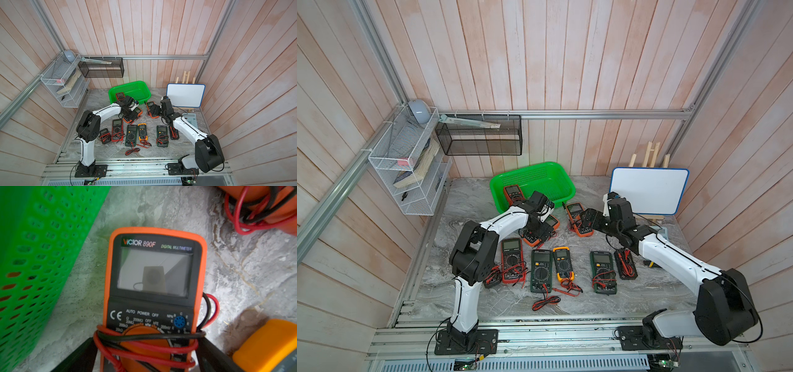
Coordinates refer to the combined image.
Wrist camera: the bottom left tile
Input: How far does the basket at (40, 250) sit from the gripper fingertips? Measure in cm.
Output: ~10.5 cm
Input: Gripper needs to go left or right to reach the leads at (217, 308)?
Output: Right
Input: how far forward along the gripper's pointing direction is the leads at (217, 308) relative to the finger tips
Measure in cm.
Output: ~2.5 cm
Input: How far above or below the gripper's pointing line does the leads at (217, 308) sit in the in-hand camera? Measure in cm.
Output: 1.2 cm up
